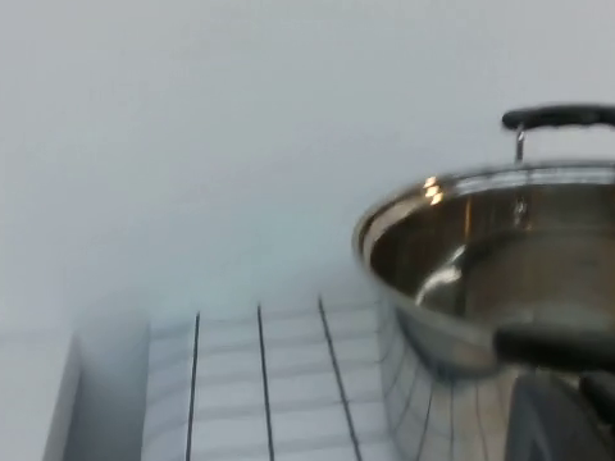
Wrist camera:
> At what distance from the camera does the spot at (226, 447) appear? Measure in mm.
457 mm.
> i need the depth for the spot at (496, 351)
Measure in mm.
259 mm.
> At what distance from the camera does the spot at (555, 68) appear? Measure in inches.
22.9 in.
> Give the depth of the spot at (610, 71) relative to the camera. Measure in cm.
58.8 cm.
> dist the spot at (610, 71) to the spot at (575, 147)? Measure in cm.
6.1 cm.
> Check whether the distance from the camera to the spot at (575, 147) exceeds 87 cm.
No.
